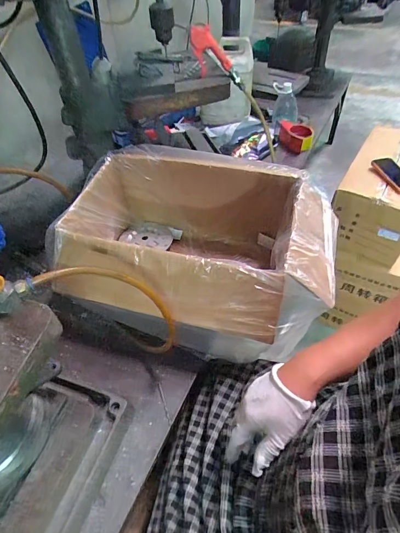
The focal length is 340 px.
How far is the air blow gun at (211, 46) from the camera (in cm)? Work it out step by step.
Edge pixels: (207, 25), (238, 86)
Actual size ≈ 16.6 cm
Size in pixels = √((238 − 207)² + (86 − 25)²) = 68 px
Depth = focal length × actual size / size in pixels = 340 × 16.6 / 68 = 83.0 cm
